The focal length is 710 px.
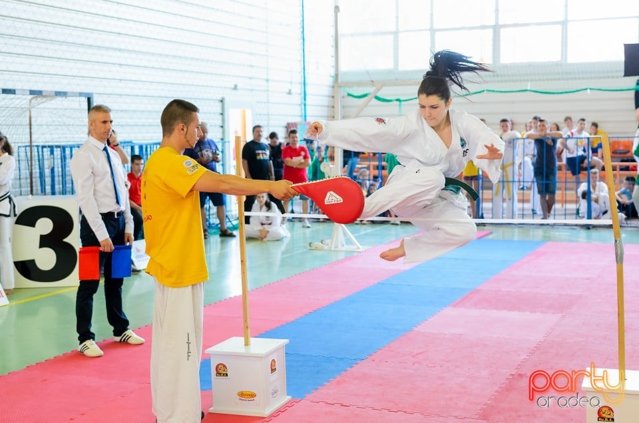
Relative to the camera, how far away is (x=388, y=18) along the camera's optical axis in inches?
695

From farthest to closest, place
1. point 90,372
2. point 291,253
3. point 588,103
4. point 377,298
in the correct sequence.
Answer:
point 588,103
point 291,253
point 377,298
point 90,372

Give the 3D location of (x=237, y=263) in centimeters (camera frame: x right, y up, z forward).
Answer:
(-101, -65, 880)

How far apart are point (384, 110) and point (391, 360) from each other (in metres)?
13.8

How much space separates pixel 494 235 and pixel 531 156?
1965 millimetres

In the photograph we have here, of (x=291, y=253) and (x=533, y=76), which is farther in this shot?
(x=533, y=76)

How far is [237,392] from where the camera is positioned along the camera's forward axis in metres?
4.03

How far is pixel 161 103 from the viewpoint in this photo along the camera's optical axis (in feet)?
37.5

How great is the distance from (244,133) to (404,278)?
7.08 metres

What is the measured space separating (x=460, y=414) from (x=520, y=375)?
813 mm

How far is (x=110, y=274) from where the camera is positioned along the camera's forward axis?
5262 millimetres

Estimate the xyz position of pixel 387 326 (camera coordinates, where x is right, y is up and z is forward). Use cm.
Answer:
(55, -94, 582)

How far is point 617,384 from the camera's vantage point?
334 cm

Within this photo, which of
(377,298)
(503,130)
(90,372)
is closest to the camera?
(90,372)

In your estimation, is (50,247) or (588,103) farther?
(588,103)

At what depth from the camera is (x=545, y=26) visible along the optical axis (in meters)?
16.3

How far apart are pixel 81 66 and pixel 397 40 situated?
9.81 meters

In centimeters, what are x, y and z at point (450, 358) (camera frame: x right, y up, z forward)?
(90, -101, 487)

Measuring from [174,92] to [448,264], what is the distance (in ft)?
18.6

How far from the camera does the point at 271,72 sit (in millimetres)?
14977

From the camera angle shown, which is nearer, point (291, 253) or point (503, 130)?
point (291, 253)

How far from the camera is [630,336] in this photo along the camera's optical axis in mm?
5348

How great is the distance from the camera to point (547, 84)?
16438mm
